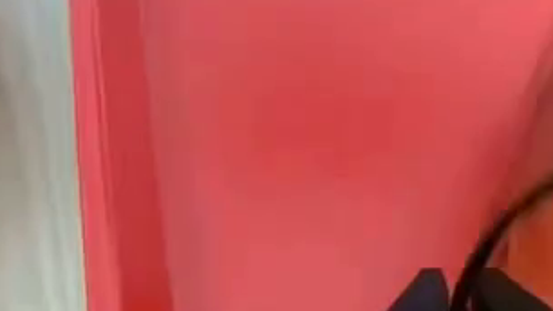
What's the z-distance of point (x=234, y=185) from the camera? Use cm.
22.4 cm
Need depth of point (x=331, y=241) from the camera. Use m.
0.211 m
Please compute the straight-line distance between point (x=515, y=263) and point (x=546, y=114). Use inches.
2.8 in
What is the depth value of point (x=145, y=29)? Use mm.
259 mm
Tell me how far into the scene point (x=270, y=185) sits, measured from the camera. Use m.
0.223 m
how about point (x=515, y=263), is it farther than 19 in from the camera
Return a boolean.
false
